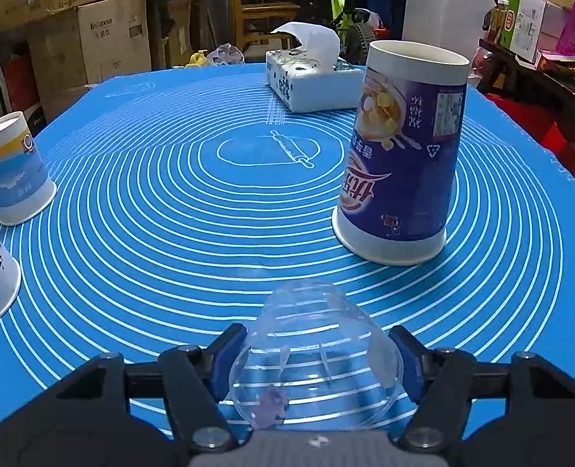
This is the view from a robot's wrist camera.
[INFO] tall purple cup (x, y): <399, 156>
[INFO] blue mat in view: 1
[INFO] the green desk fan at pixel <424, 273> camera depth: no green desk fan in view
